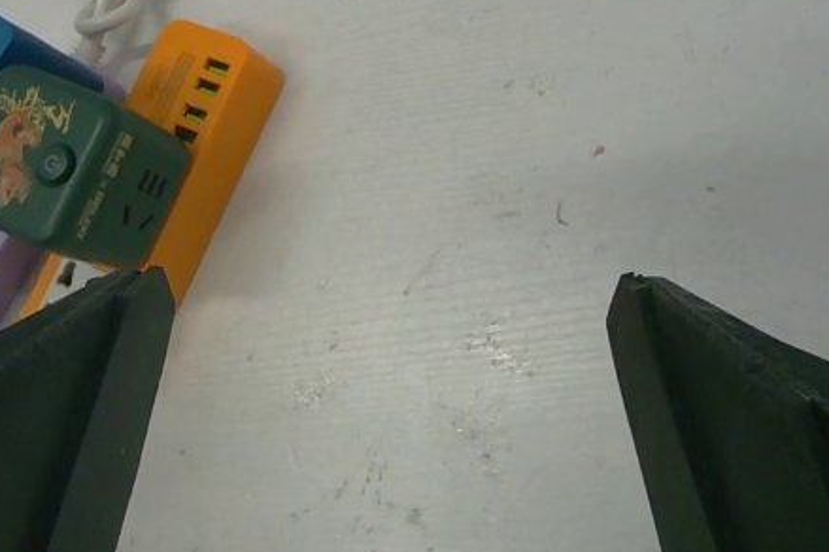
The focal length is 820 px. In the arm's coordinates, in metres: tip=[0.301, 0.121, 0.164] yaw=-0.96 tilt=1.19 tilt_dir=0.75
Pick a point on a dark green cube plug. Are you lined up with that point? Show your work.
Dark green cube plug: at (67, 172)
Spot straight below the gripper: (543, 360)
Offset right in the image ≈ -0.143 m
Offset up in the image ≈ 0.060 m
Image right, in the arm's axes = (cos(yaw), sin(yaw)) = (cos(-0.96), sin(-0.96)) = (0.574, -0.819)
Image up, in the arm's axes = (-sin(yaw), cos(yaw)) = (0.819, 0.574)
Move = offset right × image right + offset up × image up = -0.143 × (0.574, -0.819) + 0.060 × (0.819, 0.574) = (-0.033, 0.152) m
Target = tip + move = (0.301, 0.121) + (-0.033, 0.152) = (0.268, 0.273) m
Distance to move = √((-0.033)² + 0.152²) = 0.156 m
Lined up (within 0.02 m)? 0.156 ≥ 0.02, so no
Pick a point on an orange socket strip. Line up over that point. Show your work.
Orange socket strip: at (206, 87)
Spot straight below the gripper: (543, 360)
Offset right in the image ≈ -0.128 m
Offset up in the image ≈ 0.112 m
Image right, in the arm's axes = (cos(yaw), sin(yaw)) = (cos(-0.96), sin(-0.96)) = (0.574, -0.819)
Image up, in the arm's axes = (-sin(yaw), cos(yaw)) = (0.819, 0.574)
Move = offset right × image right + offset up × image up = -0.128 × (0.574, -0.819) + 0.112 × (0.819, 0.574) = (0.018, 0.169) m
Target = tip + move = (0.301, 0.121) + (0.018, 0.169) = (0.319, 0.290) m
Distance to move = √(0.018² + 0.169²) = 0.170 m
Lined up before the move (within 0.02 m)? 0.170 ≥ 0.02, so no
